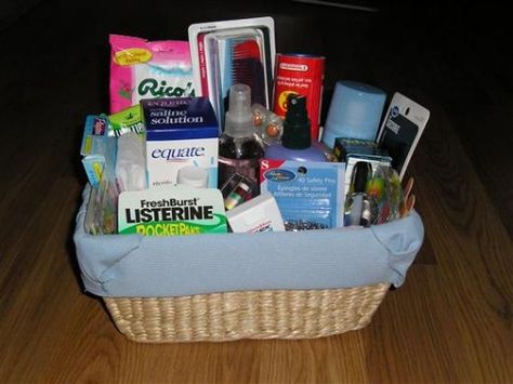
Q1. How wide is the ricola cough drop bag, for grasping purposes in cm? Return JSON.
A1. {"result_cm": 8.5}

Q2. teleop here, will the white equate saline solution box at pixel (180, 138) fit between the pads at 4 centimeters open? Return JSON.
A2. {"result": false}

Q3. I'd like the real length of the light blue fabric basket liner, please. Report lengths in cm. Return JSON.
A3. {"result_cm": 30.1}

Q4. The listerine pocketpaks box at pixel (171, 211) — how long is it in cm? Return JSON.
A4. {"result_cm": 9.6}

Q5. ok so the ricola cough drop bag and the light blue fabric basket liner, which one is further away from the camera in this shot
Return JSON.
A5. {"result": "ricola cough drop bag"}

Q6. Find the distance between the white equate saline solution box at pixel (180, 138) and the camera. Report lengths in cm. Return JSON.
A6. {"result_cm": 82.9}

